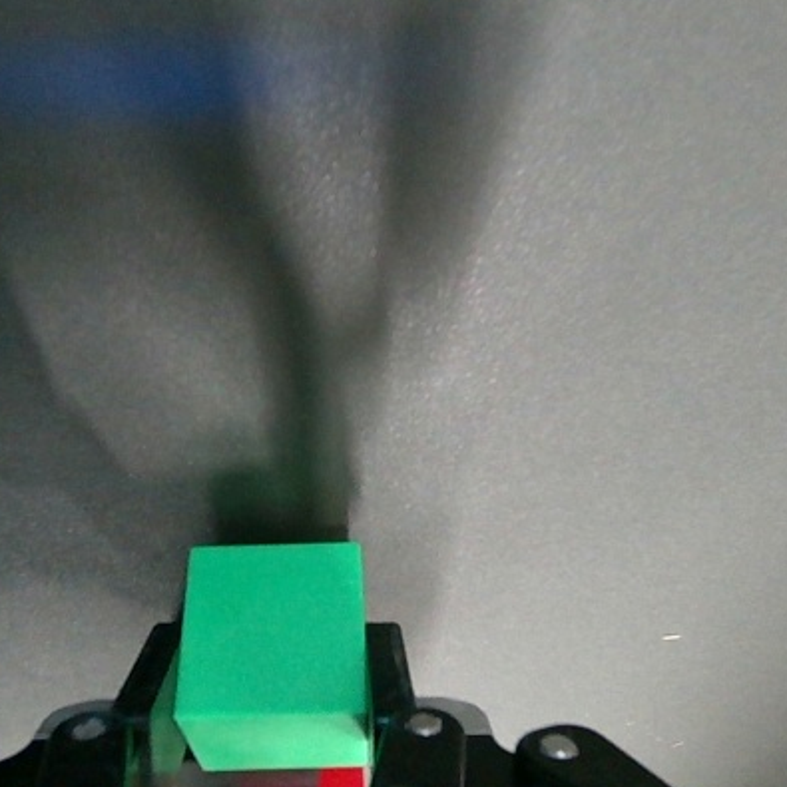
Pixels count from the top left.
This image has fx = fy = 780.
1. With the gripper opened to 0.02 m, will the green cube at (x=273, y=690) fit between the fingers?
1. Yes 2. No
2.
